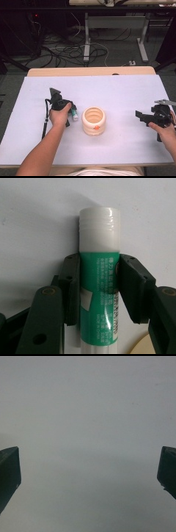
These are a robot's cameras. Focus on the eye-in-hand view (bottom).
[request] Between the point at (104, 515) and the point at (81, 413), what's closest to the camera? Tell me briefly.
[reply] The point at (104, 515) is closer.
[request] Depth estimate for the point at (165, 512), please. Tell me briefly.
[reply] The depth is 0.144 metres.
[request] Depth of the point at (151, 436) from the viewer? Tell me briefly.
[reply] Maybe 0.191 metres.
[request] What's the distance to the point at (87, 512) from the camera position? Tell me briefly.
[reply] Depth: 0.153 metres.
